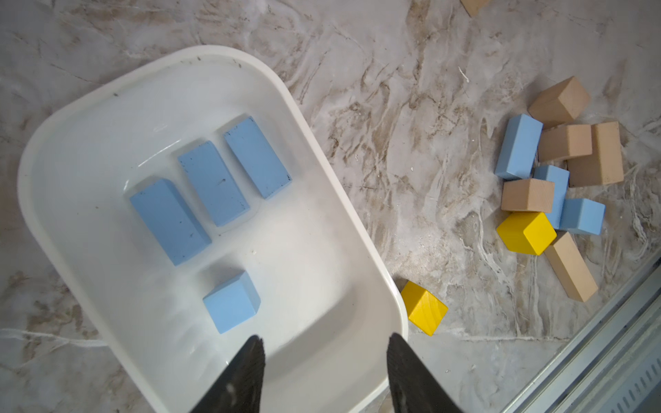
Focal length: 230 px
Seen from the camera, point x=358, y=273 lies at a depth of 21.5 centimetres.
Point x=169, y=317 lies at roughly 18.0 centimetres from the camera.
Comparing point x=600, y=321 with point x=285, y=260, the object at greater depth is point x=600, y=321.
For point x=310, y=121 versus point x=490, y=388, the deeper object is point x=490, y=388.
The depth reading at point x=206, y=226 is 20.0 centimetres.
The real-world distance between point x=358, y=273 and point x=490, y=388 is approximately 20.2 centimetres.
